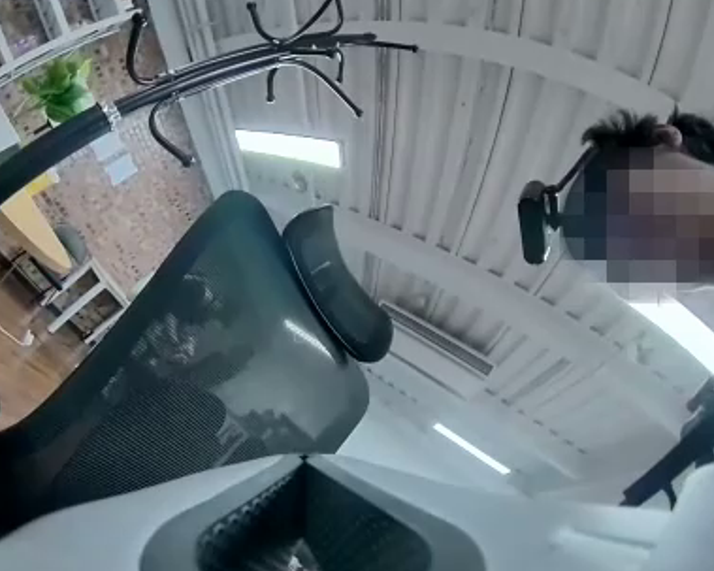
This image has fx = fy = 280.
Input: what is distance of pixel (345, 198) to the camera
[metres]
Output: 2.81 m.
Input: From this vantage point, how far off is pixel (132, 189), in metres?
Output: 2.21 m.
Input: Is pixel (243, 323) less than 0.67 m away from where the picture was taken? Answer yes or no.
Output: Yes.
